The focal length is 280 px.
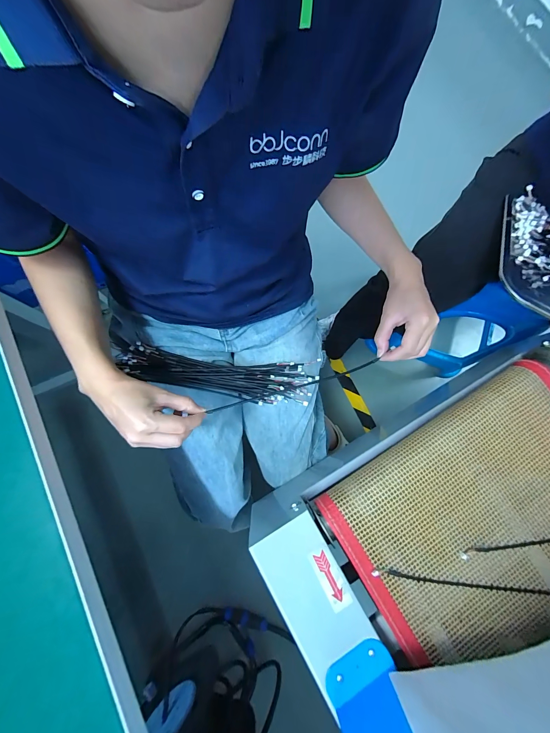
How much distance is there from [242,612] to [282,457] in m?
0.68

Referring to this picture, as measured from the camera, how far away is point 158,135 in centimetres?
20.6

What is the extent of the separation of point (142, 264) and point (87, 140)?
11.6 cm

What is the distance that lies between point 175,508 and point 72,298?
0.88 meters

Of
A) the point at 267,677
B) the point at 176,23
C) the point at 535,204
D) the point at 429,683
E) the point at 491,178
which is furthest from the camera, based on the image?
the point at 267,677

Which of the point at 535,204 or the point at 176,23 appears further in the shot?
the point at 535,204

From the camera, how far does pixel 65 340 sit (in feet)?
1.01

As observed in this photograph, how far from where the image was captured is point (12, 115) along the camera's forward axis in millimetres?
177

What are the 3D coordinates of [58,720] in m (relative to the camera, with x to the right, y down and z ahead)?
(-0.380, 0.620, 0.500)

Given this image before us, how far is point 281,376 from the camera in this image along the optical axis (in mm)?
479

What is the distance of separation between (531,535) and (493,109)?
6.848 ft

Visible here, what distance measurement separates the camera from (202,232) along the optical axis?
30.9 centimetres

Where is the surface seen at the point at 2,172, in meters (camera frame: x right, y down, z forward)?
(-0.188, -0.134, 0.193)

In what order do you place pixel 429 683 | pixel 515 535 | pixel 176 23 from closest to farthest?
pixel 176 23, pixel 429 683, pixel 515 535

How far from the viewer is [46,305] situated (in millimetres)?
309

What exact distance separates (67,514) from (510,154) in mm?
851

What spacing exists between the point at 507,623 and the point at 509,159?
0.73 meters

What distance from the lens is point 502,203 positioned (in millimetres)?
508

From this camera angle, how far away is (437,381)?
40.88 inches

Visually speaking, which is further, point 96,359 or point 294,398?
point 294,398

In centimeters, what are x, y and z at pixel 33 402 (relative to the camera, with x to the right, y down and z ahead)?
(-22.4, 3.3, 26.1)

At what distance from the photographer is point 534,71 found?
1.35 meters

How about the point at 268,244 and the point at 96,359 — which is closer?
the point at 96,359
